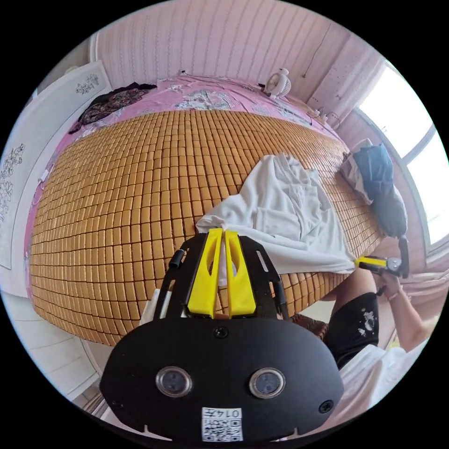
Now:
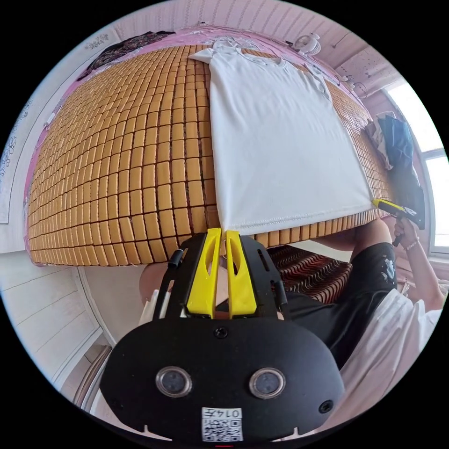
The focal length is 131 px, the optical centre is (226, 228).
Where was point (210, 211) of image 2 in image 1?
hidden
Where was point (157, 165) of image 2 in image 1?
[136, 283]
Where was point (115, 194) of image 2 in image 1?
[108, 300]
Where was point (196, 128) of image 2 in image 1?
[161, 247]
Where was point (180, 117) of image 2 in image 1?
[147, 234]
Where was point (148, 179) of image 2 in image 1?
[131, 294]
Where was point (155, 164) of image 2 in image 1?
[134, 281]
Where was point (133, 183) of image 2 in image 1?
[120, 295]
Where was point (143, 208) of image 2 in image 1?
[131, 314]
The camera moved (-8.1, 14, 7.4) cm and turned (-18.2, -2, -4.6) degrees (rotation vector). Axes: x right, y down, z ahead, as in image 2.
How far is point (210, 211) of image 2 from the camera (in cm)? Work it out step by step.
In image 1: hidden, so can't triangulate
Estimated depth ≈ 21.9 cm
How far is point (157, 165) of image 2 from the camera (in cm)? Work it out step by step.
In image 1: (136, 283)
Lens distortion: too large to triangulate
Estimated depth ≈ 20.4 cm
